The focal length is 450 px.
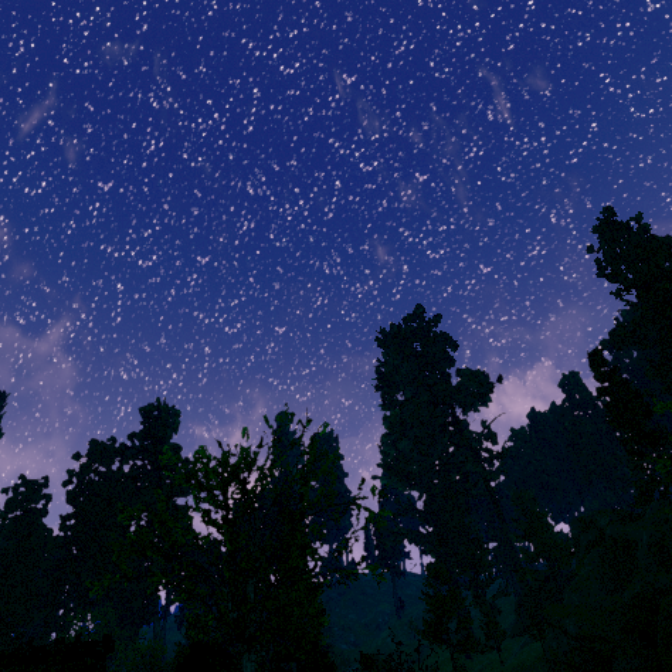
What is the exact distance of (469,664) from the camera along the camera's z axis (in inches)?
2443

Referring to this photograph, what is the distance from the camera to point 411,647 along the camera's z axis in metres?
75.8

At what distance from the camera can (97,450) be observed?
260 ft

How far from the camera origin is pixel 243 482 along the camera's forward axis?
2384cm

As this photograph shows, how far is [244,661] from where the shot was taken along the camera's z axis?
768 inches

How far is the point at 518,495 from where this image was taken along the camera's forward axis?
64126 millimetres

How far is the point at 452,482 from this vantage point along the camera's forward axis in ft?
245

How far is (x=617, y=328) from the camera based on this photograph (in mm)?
64218

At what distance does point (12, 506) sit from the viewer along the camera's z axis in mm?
70211
